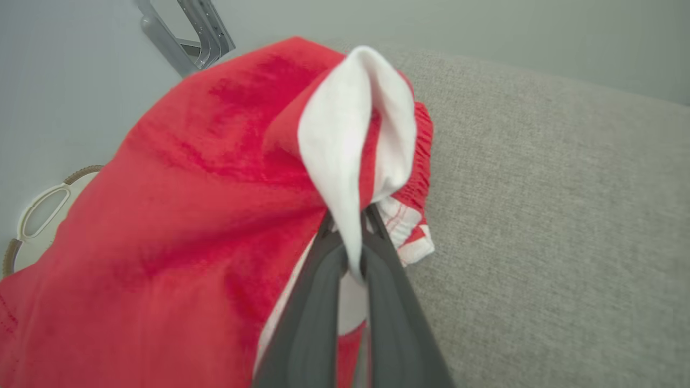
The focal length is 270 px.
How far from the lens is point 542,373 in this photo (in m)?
0.083

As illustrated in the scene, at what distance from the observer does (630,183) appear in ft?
0.353

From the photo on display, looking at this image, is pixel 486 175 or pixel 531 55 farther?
pixel 531 55

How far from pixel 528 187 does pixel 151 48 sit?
29.12 inches

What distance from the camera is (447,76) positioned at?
0.151 metres

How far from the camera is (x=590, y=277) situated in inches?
3.68

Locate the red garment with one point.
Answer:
(188,216)

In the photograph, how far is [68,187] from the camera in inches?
17.54

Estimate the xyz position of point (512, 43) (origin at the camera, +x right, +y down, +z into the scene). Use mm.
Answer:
(263, -221, 404)

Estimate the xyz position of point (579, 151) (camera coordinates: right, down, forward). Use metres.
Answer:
(0.108, -0.015, 0.118)

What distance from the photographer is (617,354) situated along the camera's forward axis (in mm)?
82

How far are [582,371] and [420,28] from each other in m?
0.475

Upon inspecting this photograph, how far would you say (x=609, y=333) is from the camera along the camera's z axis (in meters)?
0.085

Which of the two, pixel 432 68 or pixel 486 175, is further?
pixel 432 68

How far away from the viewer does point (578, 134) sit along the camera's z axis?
12.2cm

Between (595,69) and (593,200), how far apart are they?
439 millimetres

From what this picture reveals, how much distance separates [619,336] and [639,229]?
4.4 cm

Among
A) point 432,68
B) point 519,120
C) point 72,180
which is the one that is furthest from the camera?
point 72,180
